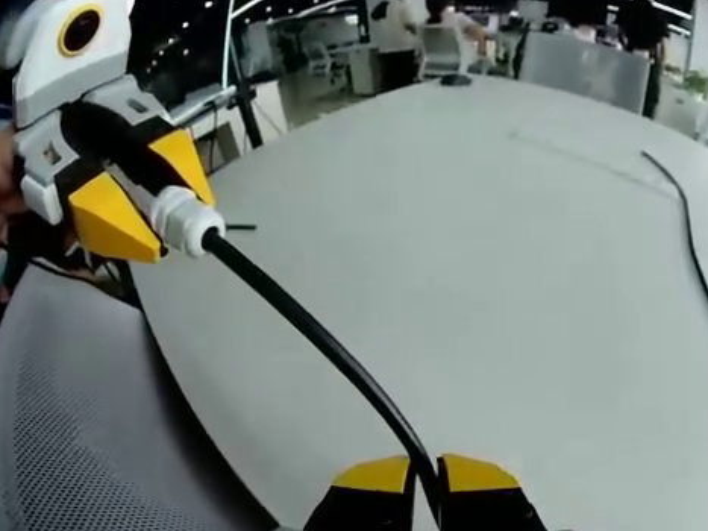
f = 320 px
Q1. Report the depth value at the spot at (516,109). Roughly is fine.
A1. 24 in, roughly.

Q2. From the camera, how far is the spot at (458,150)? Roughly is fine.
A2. Around 18 in.

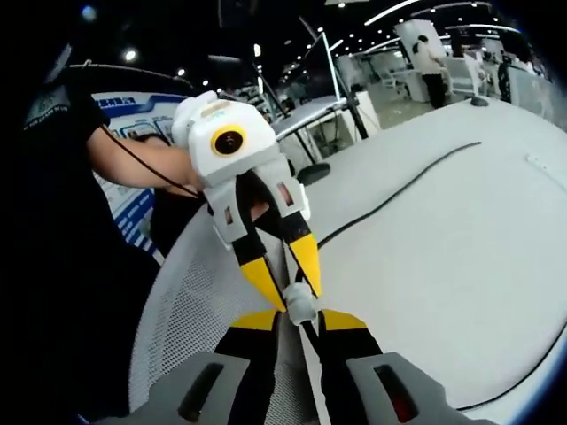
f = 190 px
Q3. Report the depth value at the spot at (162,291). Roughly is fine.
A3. 7 in, roughly.

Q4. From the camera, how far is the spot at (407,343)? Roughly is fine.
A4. Around 5 in.

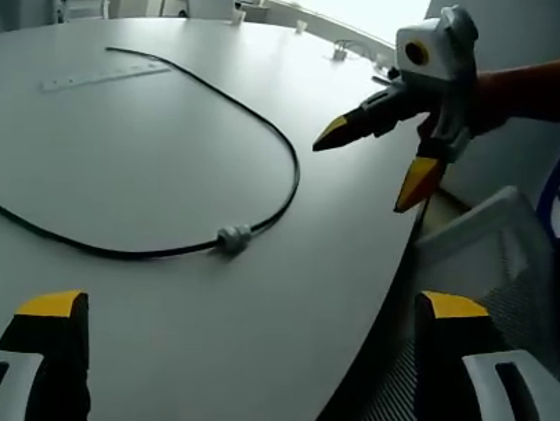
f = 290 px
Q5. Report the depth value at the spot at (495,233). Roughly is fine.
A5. 10 in, roughly.

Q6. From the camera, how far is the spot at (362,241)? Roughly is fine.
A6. Around 14 in.

